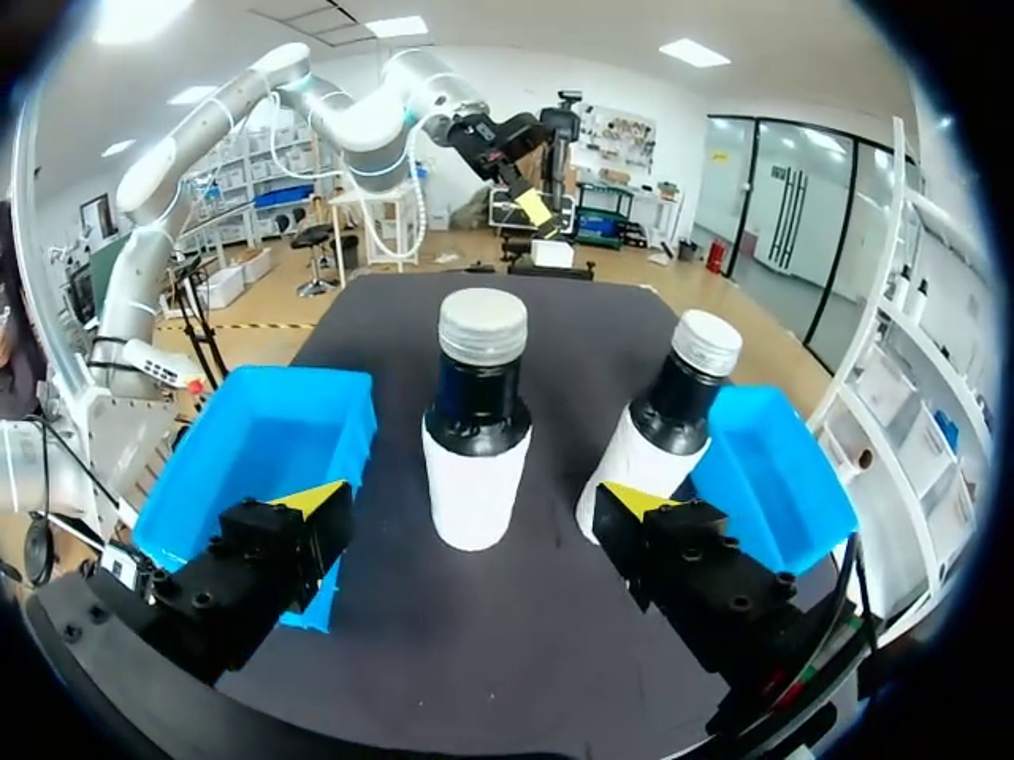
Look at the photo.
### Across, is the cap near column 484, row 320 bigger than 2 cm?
yes

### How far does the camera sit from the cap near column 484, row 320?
13.8 cm

